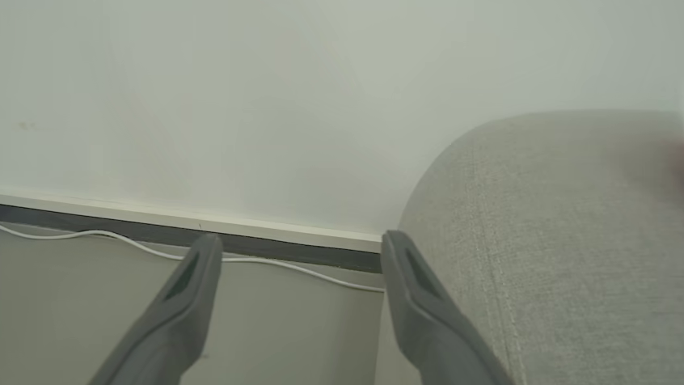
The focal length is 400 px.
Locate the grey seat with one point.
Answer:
[588, 275]

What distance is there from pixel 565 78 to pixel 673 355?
37.8 centimetres

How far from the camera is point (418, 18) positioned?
42.8 cm

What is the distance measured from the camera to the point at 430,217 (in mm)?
282

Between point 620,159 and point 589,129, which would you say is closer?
point 620,159

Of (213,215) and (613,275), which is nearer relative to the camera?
(613,275)

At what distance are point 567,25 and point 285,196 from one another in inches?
15.50

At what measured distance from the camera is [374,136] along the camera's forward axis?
0.517 m

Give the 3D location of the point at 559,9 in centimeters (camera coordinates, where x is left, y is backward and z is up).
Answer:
(-20.8, -40.9, 17.6)

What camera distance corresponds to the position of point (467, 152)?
0.991ft

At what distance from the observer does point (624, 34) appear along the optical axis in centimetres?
41.7

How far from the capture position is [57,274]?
2.001ft

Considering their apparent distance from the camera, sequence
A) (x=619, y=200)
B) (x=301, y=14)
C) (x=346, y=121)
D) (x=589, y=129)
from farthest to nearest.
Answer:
(x=346, y=121) > (x=301, y=14) > (x=589, y=129) > (x=619, y=200)

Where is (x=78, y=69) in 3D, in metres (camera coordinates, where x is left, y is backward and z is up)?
(0.357, -0.504, 0.168)

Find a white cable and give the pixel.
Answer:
[101, 232]

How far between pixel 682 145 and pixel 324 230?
1.485 feet

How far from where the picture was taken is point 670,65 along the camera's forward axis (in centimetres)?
42.9

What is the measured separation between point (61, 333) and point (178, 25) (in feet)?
1.507

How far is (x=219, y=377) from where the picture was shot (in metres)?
0.489
